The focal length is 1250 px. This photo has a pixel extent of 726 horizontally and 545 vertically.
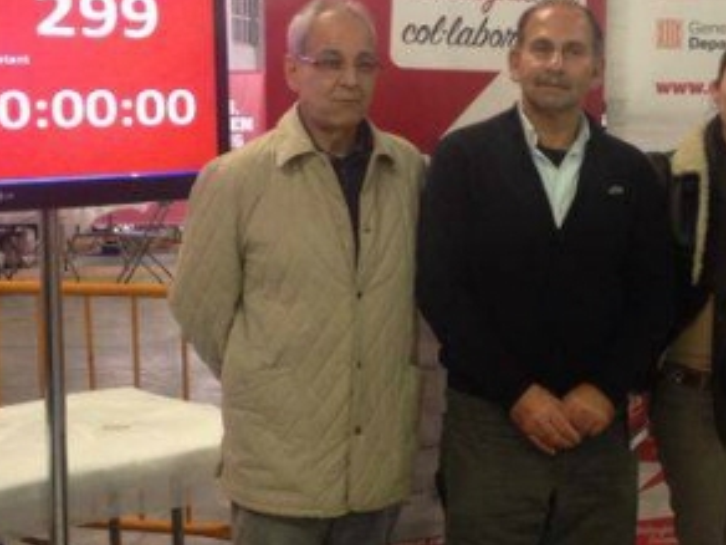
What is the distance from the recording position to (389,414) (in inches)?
99.5

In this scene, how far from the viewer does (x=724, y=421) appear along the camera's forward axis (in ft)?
8.54

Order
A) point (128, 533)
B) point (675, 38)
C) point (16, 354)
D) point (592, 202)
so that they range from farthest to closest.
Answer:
point (16, 354), point (128, 533), point (675, 38), point (592, 202)

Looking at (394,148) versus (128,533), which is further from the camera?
(128,533)

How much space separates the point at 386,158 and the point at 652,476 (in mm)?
1287

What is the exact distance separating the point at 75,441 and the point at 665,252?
1627 millimetres

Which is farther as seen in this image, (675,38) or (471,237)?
(675,38)

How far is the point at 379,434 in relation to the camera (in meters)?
2.51

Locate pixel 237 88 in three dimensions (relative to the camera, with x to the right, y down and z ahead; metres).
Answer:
(-1.25, -1.85, 12.61)

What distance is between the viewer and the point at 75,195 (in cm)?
250

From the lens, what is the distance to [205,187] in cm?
252

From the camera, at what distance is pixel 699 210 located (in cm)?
262

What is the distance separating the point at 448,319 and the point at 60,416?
86cm

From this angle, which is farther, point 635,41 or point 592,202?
point 635,41

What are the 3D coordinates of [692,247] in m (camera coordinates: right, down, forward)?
(0.71, -0.05, 2.62)

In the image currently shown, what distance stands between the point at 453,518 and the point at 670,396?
0.55 m

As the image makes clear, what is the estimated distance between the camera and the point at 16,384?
7.76m

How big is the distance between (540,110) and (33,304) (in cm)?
948

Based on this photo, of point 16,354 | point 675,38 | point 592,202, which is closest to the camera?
point 592,202

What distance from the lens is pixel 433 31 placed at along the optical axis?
10.5 feet

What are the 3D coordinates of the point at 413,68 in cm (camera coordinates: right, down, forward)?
(13, -53, 320)

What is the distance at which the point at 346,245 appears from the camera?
8.11 feet

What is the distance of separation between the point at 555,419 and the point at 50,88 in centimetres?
117
